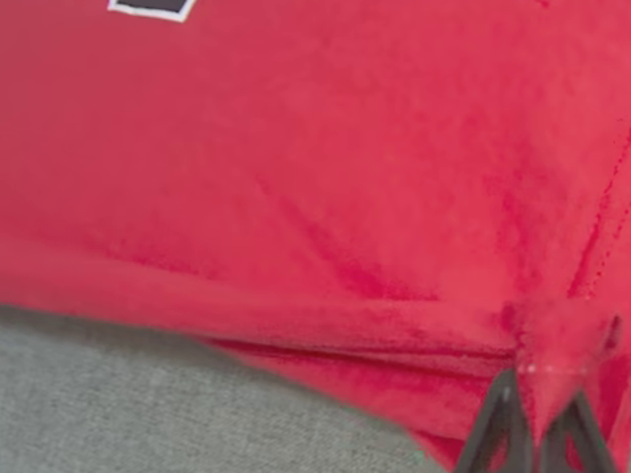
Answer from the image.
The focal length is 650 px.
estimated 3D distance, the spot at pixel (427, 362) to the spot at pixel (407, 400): 1.0 cm
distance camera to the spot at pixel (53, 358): 19.3 cm
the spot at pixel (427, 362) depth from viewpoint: 13.2 cm
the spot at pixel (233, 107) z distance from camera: 18.9 cm
